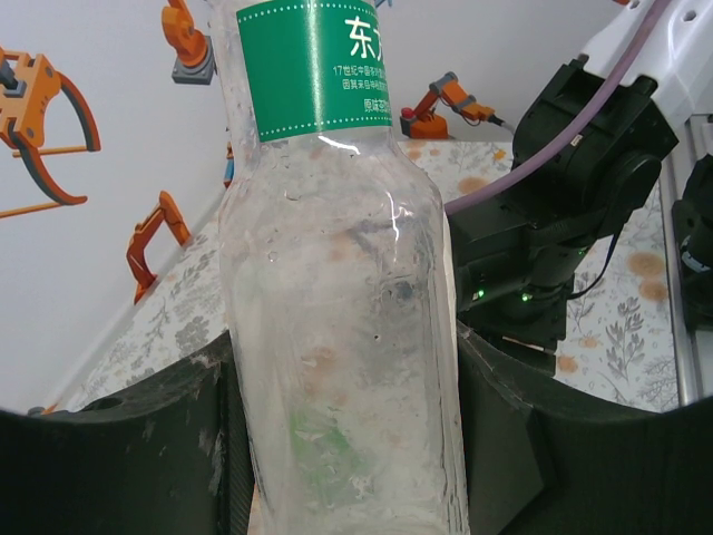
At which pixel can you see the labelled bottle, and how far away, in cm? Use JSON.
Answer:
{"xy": [334, 279], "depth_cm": 9.0}

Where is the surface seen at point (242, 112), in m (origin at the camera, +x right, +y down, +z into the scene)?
(-0.025, -0.035, 0.098)

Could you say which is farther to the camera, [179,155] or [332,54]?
[179,155]

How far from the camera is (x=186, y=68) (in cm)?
76.4

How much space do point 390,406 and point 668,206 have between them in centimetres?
63.9

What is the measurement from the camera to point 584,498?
0.056 m

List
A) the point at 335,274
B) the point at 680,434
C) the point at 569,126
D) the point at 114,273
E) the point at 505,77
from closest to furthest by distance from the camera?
1. the point at 680,434
2. the point at 335,274
3. the point at 569,126
4. the point at 114,273
5. the point at 505,77

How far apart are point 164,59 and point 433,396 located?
0.799 meters

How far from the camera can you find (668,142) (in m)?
0.256

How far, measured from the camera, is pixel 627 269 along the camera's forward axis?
52.4 cm

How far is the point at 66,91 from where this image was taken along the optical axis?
1.922 ft

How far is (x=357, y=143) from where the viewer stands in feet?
0.314

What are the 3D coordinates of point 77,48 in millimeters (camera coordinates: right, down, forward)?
(-378, -302, 593)

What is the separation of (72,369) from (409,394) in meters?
0.700

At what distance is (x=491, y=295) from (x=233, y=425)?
0.227 meters

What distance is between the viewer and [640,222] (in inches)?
22.27

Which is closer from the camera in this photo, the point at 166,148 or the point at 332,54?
the point at 332,54

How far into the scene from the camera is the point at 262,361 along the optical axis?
0.096m
